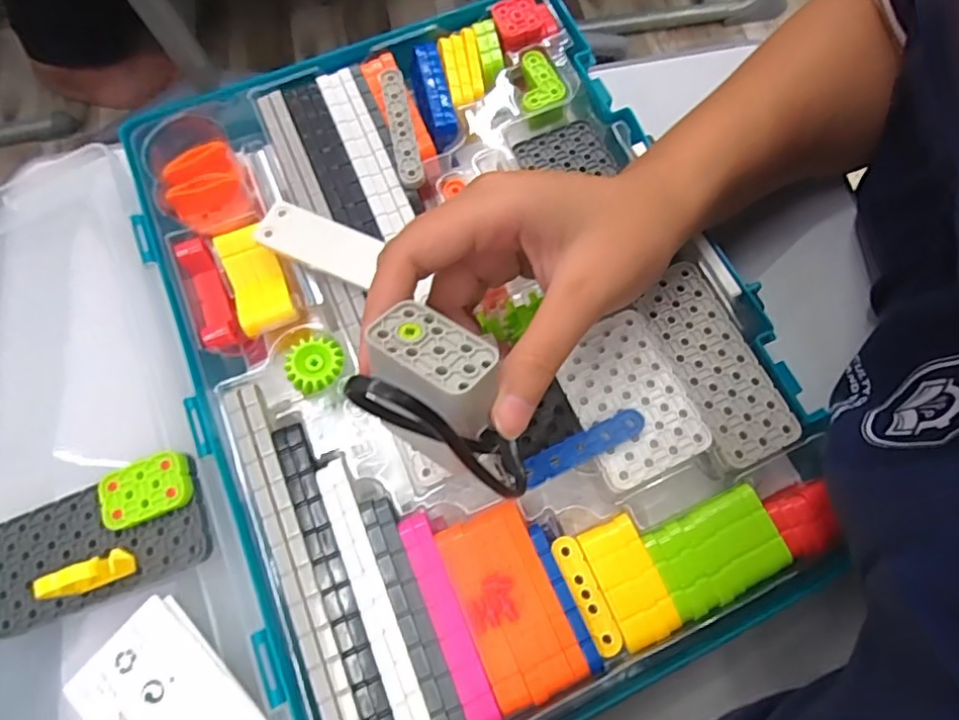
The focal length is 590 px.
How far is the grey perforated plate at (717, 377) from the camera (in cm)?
27.7
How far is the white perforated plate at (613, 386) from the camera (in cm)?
27.2
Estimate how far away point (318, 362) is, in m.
0.278
